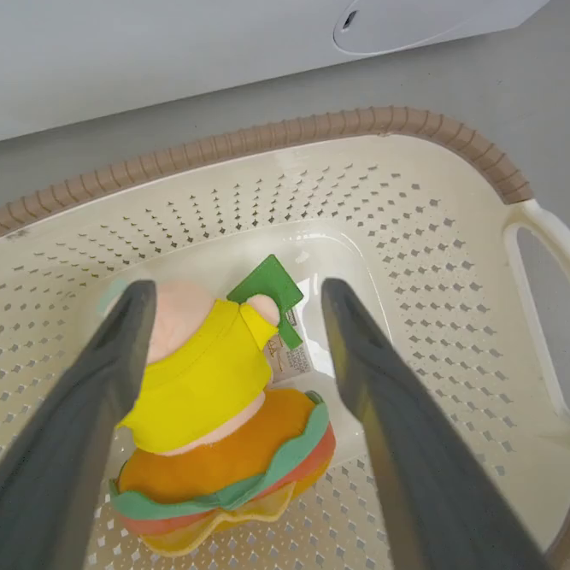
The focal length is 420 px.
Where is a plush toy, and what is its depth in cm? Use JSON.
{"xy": [233, 437], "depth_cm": 23.6}
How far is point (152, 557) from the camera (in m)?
0.246
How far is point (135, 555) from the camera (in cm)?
24.2
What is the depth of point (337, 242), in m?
0.337
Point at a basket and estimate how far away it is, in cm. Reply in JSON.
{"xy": [373, 193], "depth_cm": 26.5}
